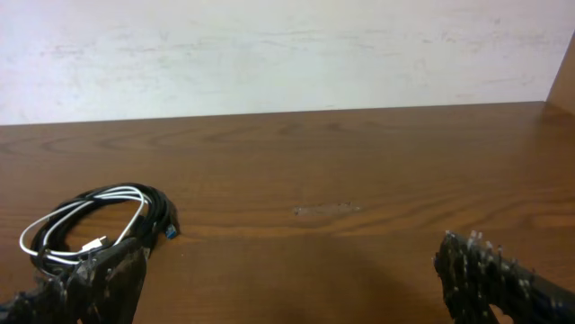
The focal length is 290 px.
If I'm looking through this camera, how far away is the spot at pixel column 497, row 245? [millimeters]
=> 300 millimeters
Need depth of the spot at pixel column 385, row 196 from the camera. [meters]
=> 0.372 meters
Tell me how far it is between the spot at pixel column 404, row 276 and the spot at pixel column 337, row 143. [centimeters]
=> 25.8 centimeters
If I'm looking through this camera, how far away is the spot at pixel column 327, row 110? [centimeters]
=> 60.9 centimeters
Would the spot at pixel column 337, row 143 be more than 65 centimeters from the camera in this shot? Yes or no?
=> no
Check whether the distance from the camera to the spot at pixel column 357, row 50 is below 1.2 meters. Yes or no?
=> yes
